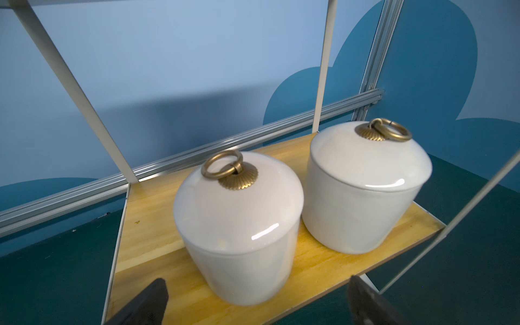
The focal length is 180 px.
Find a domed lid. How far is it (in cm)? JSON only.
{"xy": [235, 213], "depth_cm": 8.6}
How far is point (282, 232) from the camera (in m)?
0.09
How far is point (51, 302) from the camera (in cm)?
27.7
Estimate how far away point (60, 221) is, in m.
0.36
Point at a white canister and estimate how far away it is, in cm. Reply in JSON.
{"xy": [369, 167], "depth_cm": 10.5}
